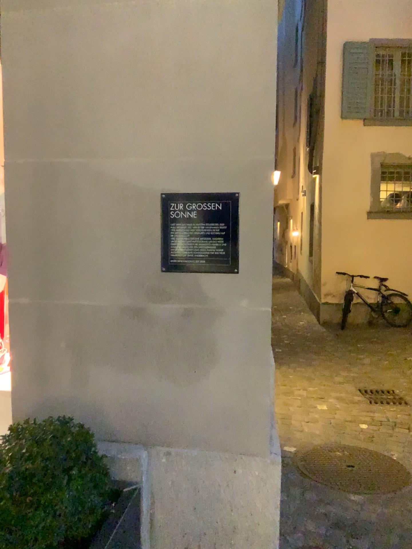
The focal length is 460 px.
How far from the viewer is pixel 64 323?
1.72 meters

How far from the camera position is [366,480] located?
269cm

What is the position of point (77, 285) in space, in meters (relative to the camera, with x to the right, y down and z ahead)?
(-0.48, 0.06, 1.70)

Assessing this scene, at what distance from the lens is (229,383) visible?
162 cm

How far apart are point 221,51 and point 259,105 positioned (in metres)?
0.22

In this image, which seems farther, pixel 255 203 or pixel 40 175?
pixel 40 175

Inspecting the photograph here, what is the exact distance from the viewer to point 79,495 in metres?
1.32

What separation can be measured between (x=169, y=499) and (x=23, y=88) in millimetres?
1608

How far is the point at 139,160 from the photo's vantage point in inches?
63.7

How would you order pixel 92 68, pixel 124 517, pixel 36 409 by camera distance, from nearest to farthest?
pixel 124 517, pixel 92 68, pixel 36 409

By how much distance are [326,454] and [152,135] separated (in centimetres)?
244

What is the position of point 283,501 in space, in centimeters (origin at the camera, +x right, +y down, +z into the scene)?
(41, 122, 238)

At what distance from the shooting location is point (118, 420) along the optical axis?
5.63ft

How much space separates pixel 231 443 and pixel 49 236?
102 centimetres

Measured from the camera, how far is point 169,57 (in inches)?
61.8

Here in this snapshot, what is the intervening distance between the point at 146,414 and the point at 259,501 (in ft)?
1.69

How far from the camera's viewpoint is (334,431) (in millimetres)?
3465

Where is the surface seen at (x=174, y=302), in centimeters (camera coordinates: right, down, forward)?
(-11, 12, 164)

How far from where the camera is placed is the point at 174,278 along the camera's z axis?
1630mm

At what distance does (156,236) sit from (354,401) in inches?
128

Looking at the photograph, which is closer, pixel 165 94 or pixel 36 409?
pixel 165 94

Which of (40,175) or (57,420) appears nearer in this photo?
(57,420)

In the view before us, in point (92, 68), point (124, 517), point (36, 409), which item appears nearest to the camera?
point (124, 517)
